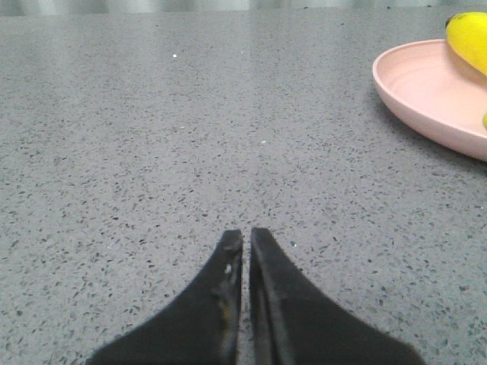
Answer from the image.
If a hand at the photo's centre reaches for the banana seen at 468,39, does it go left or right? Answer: right
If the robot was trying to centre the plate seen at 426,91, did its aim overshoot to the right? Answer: no
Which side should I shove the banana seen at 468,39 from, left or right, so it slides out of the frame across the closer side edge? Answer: left
